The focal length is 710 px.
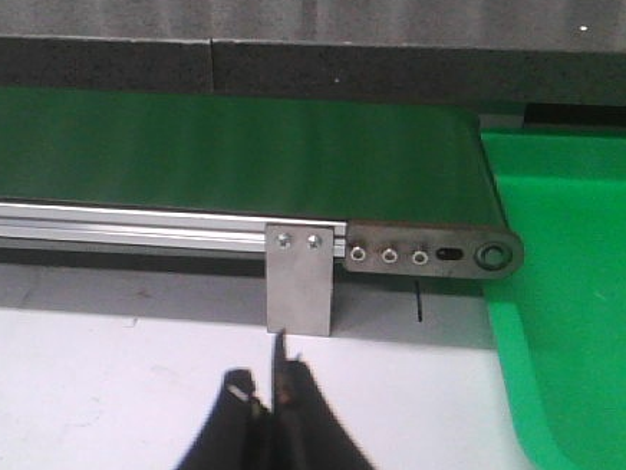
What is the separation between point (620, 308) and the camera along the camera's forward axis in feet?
1.329

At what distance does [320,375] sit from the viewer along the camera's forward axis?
0.349m

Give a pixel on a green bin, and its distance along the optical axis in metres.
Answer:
[606, 329], 0.389 metres

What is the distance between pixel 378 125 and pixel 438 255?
11.9 cm

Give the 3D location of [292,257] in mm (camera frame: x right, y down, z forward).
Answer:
(-10, 11, 346)

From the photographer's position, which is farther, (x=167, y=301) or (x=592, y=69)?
(x=592, y=69)

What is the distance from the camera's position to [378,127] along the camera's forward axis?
16.88 inches

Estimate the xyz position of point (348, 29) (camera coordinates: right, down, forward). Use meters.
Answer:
(0.025, -0.150, 0.521)

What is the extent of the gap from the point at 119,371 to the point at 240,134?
0.504 feet

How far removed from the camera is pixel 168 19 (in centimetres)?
53.8

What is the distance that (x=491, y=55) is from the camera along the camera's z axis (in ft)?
1.603

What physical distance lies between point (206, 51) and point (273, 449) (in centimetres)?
43.9

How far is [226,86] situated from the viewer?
1.687 ft

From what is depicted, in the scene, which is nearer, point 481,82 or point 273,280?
point 273,280

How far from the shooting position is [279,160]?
388 millimetres

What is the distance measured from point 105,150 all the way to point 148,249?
0.236 feet

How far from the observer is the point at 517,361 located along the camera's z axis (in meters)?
0.320

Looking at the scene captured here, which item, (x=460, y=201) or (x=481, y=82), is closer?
(x=460, y=201)
